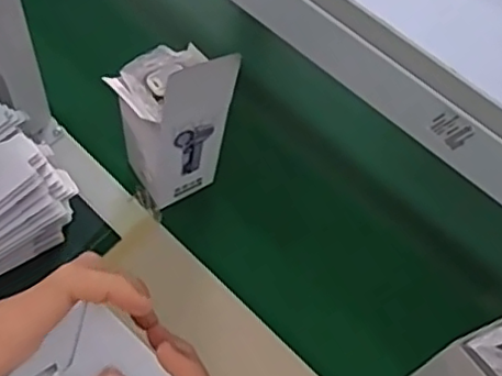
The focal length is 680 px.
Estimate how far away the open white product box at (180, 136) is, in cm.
69.2
